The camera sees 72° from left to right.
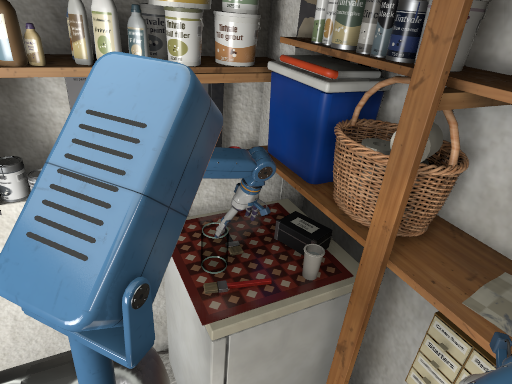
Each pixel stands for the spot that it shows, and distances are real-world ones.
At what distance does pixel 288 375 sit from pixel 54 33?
151.0cm

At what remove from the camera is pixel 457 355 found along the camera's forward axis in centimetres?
101.0

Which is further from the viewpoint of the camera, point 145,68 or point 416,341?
point 416,341

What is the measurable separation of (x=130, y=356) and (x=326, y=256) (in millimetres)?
1057

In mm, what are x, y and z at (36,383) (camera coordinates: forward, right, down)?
(506, -313, 273)

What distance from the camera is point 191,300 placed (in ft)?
3.582

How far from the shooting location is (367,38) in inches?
41.61

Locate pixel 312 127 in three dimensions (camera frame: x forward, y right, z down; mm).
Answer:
(1215, 194, -221)

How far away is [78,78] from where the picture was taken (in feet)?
4.492

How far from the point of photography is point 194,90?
360 millimetres

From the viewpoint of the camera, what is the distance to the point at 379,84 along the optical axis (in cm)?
107.5

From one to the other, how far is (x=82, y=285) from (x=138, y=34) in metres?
1.086

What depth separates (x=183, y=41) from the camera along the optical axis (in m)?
1.250

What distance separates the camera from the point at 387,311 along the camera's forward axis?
4.785 ft

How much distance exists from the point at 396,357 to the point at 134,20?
1.604 meters

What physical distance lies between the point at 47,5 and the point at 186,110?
1237mm

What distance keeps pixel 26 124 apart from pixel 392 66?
132.6 cm

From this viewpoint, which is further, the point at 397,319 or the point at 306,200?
the point at 306,200

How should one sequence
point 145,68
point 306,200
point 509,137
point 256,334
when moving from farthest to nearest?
point 306,200, point 256,334, point 509,137, point 145,68

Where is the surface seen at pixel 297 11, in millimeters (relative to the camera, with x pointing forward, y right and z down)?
(1414, 165, -720)

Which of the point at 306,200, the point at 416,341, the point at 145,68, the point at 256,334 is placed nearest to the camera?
the point at 145,68

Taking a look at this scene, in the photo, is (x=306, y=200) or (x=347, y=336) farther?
(x=306, y=200)

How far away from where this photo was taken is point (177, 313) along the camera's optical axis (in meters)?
1.437
